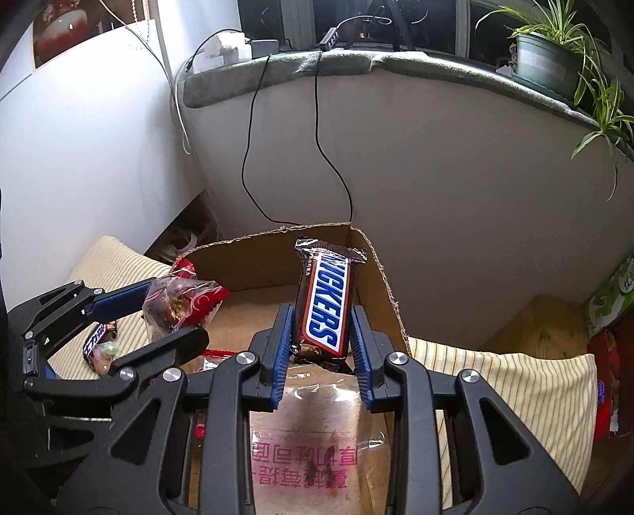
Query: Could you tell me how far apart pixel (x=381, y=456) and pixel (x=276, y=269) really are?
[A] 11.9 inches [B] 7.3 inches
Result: B
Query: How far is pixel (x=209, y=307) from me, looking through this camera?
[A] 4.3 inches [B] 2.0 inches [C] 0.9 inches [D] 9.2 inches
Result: A
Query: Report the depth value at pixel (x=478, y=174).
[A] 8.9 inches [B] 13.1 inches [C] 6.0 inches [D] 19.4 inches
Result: B
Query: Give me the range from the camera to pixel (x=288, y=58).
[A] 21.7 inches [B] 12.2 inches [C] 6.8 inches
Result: B
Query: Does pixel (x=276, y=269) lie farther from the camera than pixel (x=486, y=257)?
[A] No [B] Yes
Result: A
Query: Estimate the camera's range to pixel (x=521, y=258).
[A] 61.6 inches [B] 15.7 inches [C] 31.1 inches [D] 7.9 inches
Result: B
